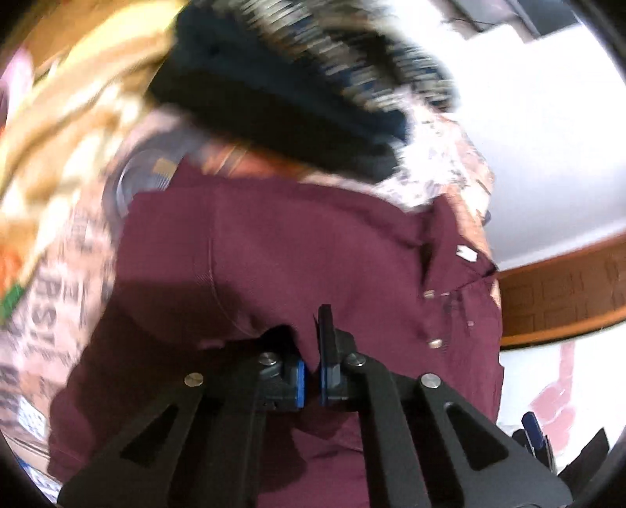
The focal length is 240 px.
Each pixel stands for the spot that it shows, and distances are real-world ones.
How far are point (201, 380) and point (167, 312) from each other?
6.2 centimetres

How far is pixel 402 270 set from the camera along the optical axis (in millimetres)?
202

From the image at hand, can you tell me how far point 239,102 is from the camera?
6.74 inches

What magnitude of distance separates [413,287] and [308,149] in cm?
16.1

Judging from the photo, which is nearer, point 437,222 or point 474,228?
point 437,222

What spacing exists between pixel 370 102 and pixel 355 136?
0.06 meters

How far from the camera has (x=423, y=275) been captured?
217mm

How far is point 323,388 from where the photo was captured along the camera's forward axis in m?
0.07

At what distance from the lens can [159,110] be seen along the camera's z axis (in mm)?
171

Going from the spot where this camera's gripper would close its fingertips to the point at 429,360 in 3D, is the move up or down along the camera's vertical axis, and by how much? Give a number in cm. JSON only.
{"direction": "down", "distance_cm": 6.2}

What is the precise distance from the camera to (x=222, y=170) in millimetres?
198

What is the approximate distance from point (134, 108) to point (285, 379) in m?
0.26

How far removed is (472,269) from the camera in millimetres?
273

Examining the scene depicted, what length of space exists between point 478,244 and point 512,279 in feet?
6.64

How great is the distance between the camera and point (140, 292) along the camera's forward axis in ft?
0.34

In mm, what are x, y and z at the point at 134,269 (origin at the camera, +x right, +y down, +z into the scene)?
(-99, 9, 106)

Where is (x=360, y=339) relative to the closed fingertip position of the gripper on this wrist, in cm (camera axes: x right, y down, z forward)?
(3.4, 2.7, 3.2)

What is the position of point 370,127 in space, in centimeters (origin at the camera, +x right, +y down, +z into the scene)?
(5.0, -11.2, 18.7)

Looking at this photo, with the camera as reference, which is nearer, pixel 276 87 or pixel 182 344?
pixel 182 344

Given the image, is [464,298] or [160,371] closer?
[160,371]

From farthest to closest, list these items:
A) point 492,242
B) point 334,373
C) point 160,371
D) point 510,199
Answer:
1. point 492,242
2. point 510,199
3. point 160,371
4. point 334,373

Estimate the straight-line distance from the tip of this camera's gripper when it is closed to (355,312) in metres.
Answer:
0.05

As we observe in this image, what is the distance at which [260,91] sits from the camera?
0.530ft

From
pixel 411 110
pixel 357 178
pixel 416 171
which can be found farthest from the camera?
pixel 411 110

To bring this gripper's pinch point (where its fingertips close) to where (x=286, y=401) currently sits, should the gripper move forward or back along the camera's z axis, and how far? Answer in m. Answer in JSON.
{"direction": "back", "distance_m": 0.065}

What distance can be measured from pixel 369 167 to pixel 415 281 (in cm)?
12.2

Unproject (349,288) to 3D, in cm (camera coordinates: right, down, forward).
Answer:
(2.6, 2.5, 17.0)
